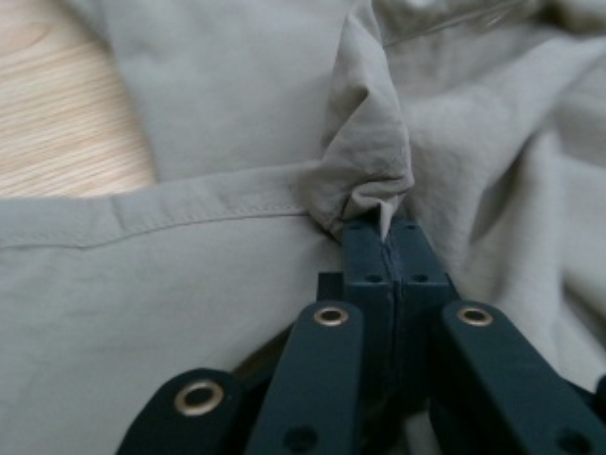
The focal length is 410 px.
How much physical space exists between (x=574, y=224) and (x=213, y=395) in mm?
109

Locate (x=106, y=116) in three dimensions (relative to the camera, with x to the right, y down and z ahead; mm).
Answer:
(-66, -37, 144)

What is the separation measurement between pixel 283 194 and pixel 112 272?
47mm

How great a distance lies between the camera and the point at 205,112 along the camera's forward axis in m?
0.138

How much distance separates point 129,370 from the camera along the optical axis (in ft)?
0.279

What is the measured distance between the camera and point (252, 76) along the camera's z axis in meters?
0.155

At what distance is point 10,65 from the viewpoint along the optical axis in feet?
0.504

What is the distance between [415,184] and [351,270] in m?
0.042

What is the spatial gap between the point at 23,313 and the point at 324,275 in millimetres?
63

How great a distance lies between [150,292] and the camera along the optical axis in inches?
3.69

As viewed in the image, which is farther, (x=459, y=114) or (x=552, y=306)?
(x=459, y=114)

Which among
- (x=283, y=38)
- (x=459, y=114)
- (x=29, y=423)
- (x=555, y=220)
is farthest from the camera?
(x=283, y=38)

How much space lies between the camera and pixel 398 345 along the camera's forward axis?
7.8cm

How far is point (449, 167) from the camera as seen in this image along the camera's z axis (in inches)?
4.34

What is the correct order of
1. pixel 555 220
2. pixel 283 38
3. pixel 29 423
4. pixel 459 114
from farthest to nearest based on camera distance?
pixel 283 38 > pixel 459 114 > pixel 555 220 > pixel 29 423

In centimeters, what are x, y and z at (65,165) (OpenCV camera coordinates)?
(-7.3, -1.9, 13.2)

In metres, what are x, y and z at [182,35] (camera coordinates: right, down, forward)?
(-0.046, -0.074, 0.163)

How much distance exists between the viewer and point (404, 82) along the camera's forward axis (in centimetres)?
16.3

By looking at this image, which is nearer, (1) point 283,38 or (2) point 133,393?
(2) point 133,393

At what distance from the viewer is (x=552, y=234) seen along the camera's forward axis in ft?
0.329

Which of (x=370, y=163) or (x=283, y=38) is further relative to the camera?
(x=283, y=38)

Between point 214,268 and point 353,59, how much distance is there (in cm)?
6.3

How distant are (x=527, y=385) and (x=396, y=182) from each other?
5.7 centimetres
